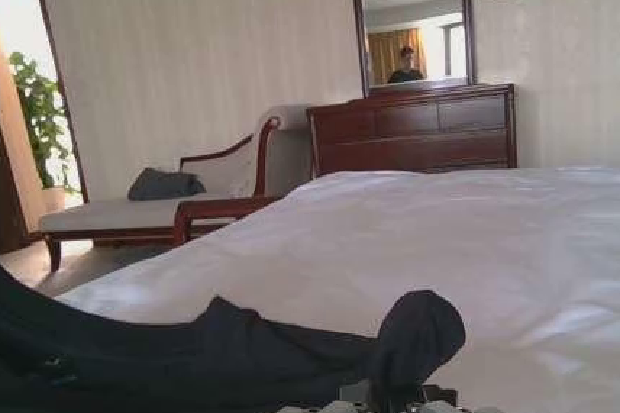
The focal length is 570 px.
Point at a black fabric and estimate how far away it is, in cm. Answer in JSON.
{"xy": [157, 184], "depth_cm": 379.6}
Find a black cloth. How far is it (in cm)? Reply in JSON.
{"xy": [404, 76], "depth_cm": 346.6}
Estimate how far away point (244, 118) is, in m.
3.878
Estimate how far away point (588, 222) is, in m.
0.809
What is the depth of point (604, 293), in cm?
57.8
